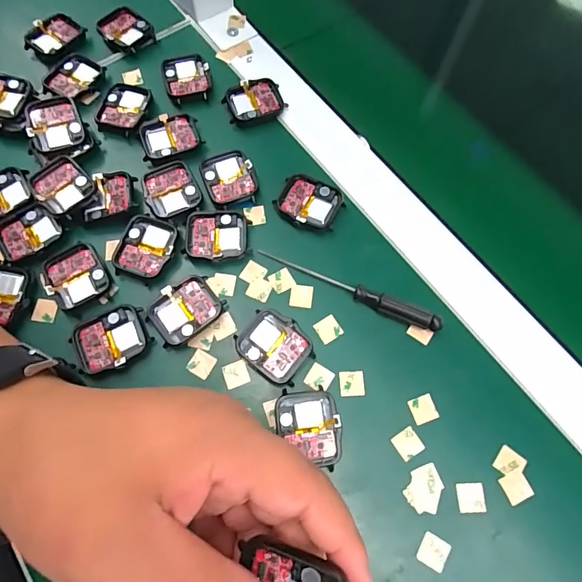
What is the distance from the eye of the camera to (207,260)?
0.293 meters

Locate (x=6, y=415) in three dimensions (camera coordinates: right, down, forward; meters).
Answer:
(-0.106, 0.047, 0.159)

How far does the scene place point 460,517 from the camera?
25.5 centimetres

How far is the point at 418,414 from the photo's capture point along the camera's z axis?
272 millimetres

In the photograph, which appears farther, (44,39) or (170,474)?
(44,39)

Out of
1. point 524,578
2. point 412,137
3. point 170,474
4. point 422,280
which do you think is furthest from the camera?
point 412,137

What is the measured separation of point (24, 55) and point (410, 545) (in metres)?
0.476

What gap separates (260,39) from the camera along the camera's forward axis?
369 millimetres

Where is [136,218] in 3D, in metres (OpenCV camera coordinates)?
(-0.110, -0.051, 0.298)

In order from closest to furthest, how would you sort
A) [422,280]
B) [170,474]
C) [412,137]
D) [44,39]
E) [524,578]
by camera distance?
[170,474]
[524,578]
[422,280]
[44,39]
[412,137]

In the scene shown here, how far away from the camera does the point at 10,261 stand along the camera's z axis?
0.289 meters

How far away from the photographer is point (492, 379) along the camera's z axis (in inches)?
11.09

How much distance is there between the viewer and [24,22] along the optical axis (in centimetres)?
37.4

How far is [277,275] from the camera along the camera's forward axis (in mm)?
299

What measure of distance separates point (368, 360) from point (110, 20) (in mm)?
358

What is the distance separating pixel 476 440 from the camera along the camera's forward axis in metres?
0.268

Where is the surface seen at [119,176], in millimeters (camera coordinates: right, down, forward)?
(-127, -85, 308)

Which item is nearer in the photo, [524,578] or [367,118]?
[524,578]

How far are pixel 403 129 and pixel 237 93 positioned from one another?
0.572ft

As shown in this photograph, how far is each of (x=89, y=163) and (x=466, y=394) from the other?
1.072ft

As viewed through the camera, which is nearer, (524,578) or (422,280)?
(524,578)

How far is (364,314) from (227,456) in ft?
0.533

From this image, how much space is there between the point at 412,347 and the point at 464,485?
0.086 metres
